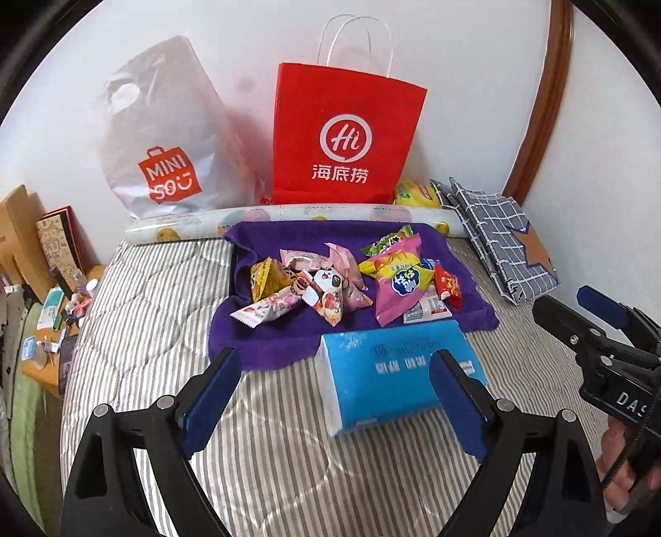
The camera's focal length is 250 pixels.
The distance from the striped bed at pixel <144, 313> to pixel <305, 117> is 355 mm.
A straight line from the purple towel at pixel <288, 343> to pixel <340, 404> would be 80 mm long.
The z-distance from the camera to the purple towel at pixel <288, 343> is 233 mm.
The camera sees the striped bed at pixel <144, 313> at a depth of 258 mm.
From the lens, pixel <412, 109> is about 324 mm away.
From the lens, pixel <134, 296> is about 271 mm away.
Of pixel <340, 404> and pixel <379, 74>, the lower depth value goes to pixel <340, 404>.
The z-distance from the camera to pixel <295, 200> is 424 mm.
